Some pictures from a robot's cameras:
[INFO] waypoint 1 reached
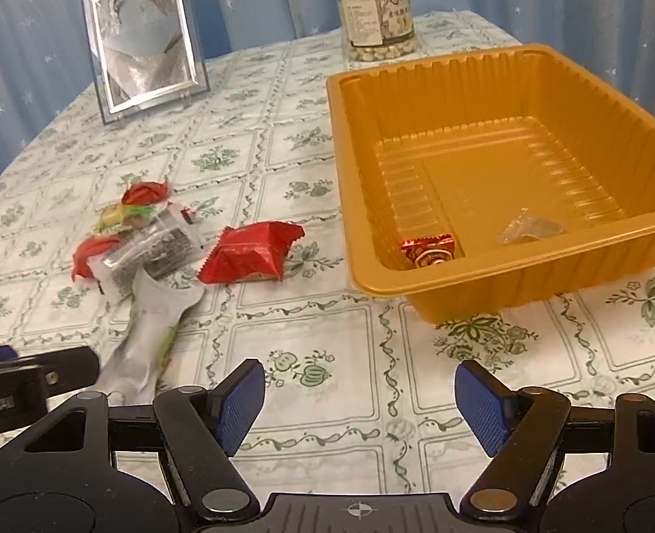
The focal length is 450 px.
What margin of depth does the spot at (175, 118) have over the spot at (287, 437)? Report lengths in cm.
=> 35.2 centimeters
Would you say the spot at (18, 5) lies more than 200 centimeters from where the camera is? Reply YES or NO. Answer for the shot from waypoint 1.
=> NO
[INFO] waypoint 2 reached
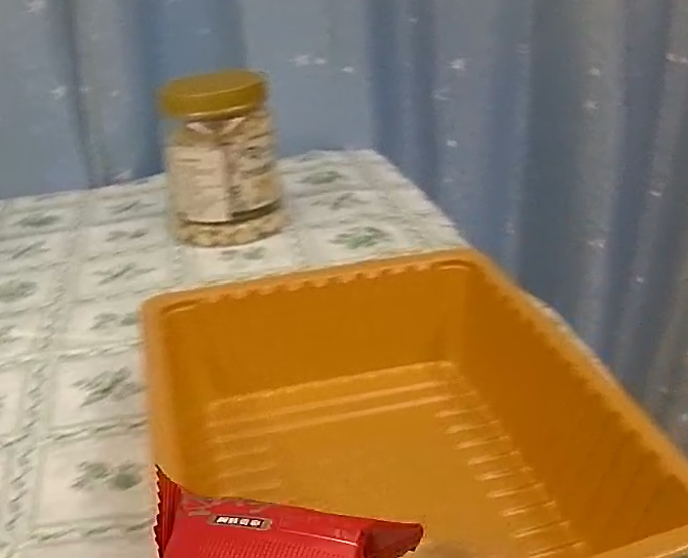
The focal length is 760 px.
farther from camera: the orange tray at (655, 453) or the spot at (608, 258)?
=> the spot at (608, 258)
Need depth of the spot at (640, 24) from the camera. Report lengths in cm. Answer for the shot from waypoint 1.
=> 76.3 centimeters
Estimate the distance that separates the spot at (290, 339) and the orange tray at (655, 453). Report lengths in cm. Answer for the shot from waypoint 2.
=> 23.1 centimeters
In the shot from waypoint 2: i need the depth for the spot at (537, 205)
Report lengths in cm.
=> 107.1 centimeters
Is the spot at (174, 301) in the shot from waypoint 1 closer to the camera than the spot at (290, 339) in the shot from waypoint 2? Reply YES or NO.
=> YES
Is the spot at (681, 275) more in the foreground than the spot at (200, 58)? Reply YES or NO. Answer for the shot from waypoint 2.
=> NO
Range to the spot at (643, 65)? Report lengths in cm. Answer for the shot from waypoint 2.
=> 99.4 centimeters
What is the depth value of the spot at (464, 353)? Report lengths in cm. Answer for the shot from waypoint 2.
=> 47.2 centimeters
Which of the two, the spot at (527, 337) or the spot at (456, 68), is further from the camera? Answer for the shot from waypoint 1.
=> the spot at (456, 68)
